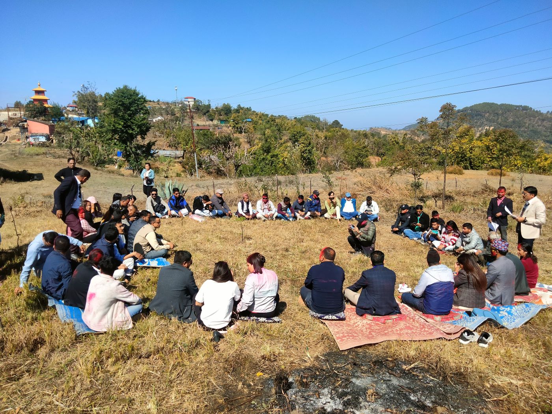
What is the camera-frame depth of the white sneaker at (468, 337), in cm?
432.0
